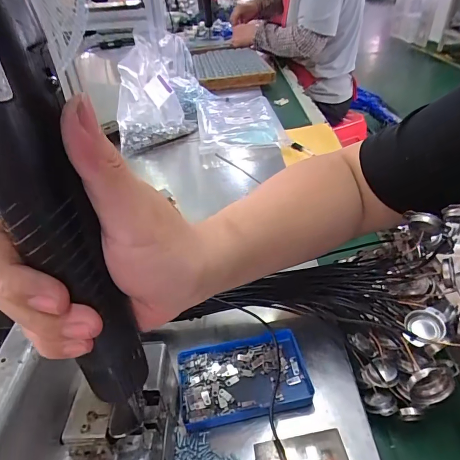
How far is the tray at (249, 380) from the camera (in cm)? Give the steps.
Edge pixels: (180, 393), (305, 365)
Actual size ≈ 11.7 cm
Size in pixels = √((305 - 180)² + (393 - 365)²) = 128 px
Focal length ≈ 350 px
Depth = focal length · actual size / size in pixels = 350 · 11.7 / 128 = 32.0 cm
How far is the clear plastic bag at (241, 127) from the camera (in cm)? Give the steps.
Edge pixels: (198, 126), (279, 120)
Actual size ≈ 19.4 cm
Size in pixels = √((279 - 198)² + (126 - 120)²) = 81 px
Depth = focal length · actual size / size in pixels = 350 · 19.4 / 81 = 83.8 cm
